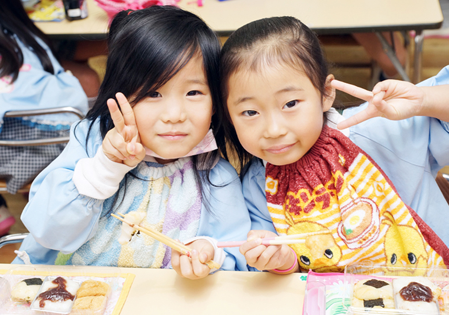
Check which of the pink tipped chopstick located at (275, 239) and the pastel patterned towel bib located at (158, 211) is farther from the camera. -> Farther: the pastel patterned towel bib
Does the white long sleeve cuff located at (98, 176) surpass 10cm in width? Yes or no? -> no
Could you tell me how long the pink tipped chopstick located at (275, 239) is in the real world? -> Around 15.6cm, longest side.
